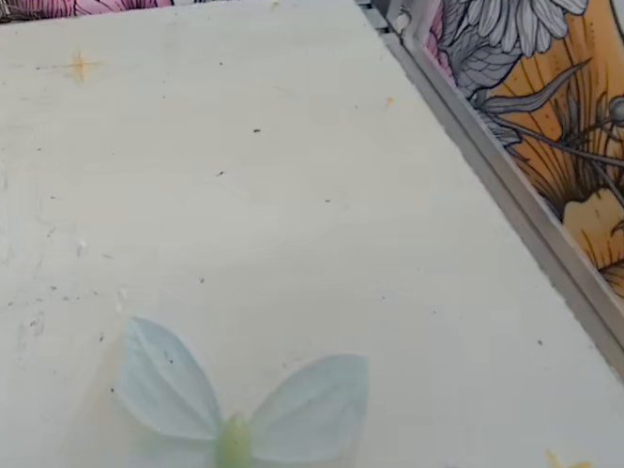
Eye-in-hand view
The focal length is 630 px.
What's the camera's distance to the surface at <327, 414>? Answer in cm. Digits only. 27.4
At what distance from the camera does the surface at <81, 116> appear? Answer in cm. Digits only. 34.2
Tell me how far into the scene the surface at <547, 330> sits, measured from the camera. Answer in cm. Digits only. 32.1
